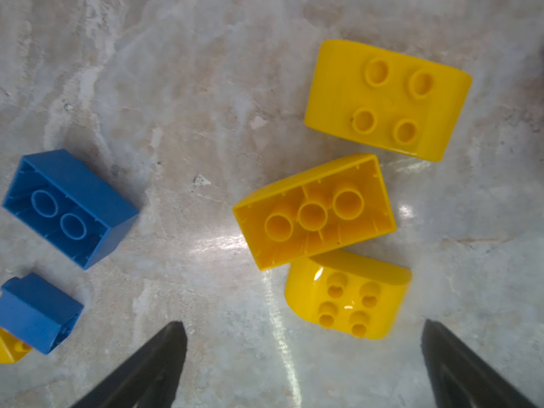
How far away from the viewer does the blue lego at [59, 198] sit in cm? 12.1
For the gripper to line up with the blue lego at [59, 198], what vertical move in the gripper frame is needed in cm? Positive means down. -3.0
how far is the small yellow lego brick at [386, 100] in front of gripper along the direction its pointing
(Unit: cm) 3.7
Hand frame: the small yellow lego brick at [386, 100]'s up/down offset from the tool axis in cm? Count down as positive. -7.4
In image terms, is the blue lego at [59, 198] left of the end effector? yes
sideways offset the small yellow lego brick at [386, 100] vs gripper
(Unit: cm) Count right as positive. 3.2
